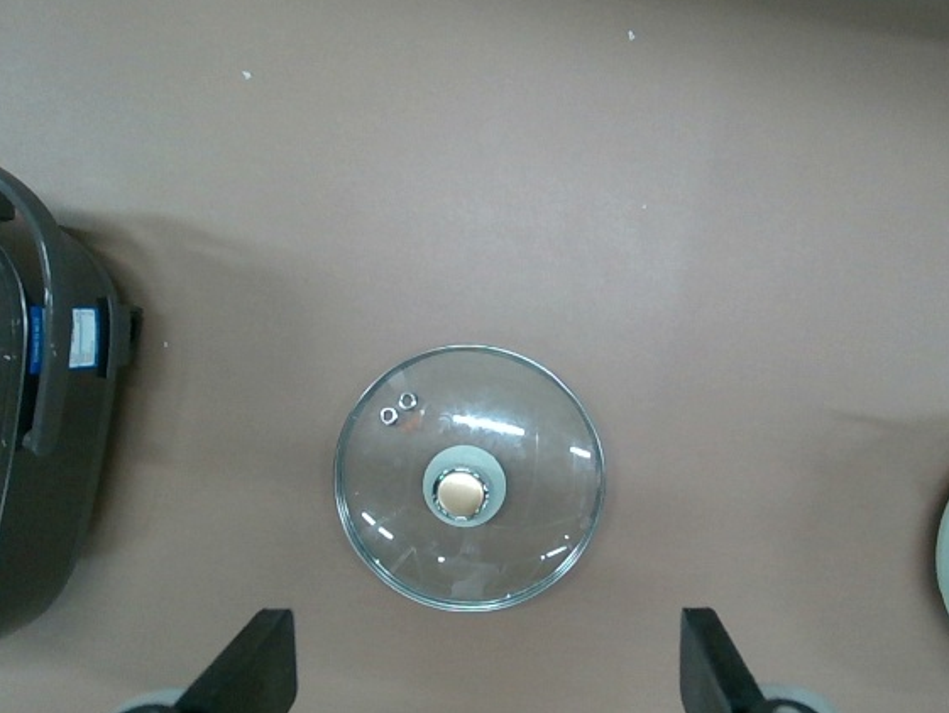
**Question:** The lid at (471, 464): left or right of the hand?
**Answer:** To bring the tool in line with the lid at (471, 464), nudge it left.

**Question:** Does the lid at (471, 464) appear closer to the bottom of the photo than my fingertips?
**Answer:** No.

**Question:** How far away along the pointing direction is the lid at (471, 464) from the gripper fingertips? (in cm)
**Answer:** In the gripper's forward direction, the gap from the tips to the lid at (471, 464) measures 39.0 cm.

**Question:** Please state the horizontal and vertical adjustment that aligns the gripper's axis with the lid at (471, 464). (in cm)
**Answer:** The alignment correction needed for the lid at (471, 464) in the end effector's frame is 4.2 cm left and 4.8 cm down.

